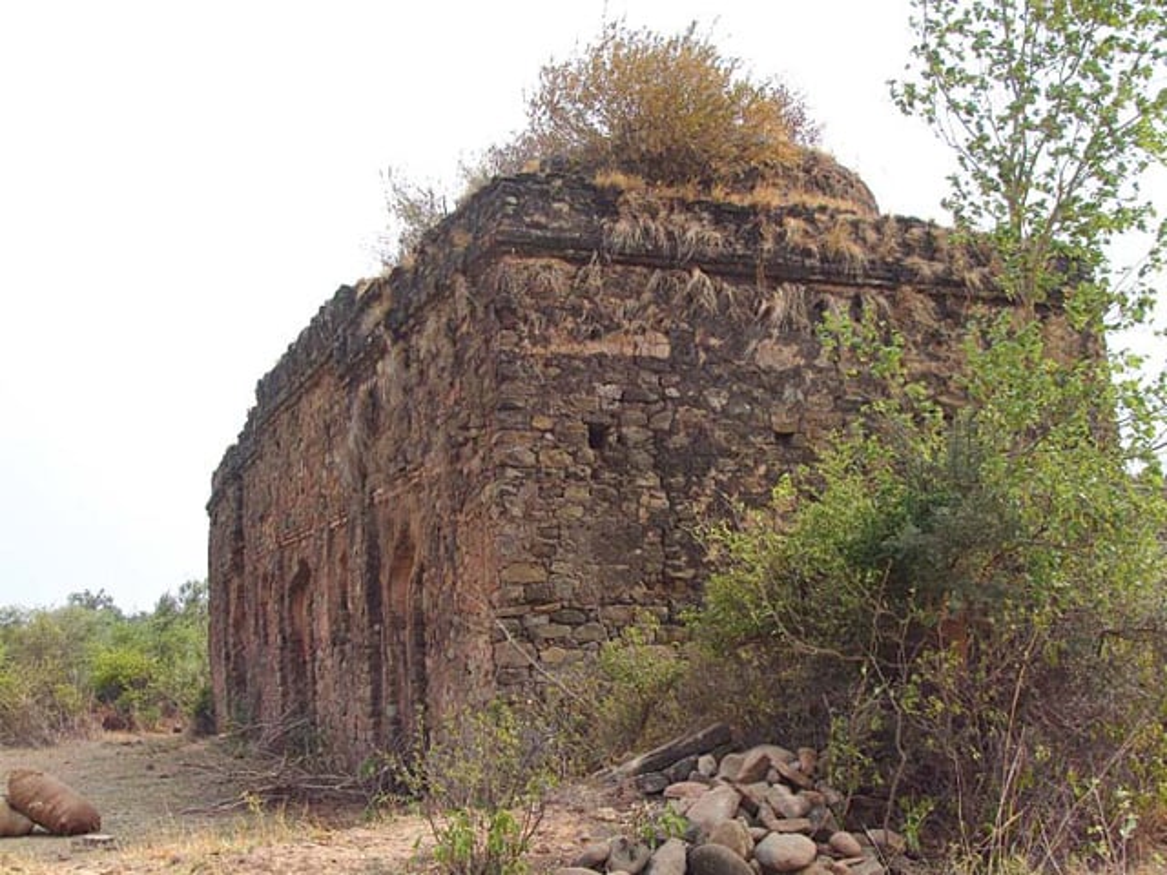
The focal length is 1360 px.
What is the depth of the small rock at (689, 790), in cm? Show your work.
Opposite edges: (663, 792), (709, 787)
Real size ≈ 23.5 cm
Size in pixels = √((709 - 663)² + (792 - 787)²) = 46 px
Depth = focal length × real size / size in pixels = 1360 × 23.5 / 46 = 694.8 cm
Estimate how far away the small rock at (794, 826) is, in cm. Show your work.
Opposite edges: (768, 825), (814, 827)
Real size ≈ 22.1 cm
Size in pixels = √((814 - 768)² + (827 - 825)²) = 46 px
Depth = focal length × real size / size in pixels = 1360 × 22.1 / 46 = 653.4 cm
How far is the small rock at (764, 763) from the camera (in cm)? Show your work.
Opposite edges: (733, 781), (786, 749)
Real size ≈ 31.5 cm
Size in pixels = √((786 - 733)² + (781 - 749)²) = 62 px
Depth = focal length × real size / size in pixels = 1360 × 31.5 / 62 = 691.0 cm
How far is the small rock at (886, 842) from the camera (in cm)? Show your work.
Opposite edges: (865, 834), (906, 845)
Real size ≈ 20.5 cm
Size in pixels = √((906 - 865)² + (845 - 834)²) = 42 px
Depth = focal length × real size / size in pixels = 1360 × 20.5 / 42 = 663.8 cm
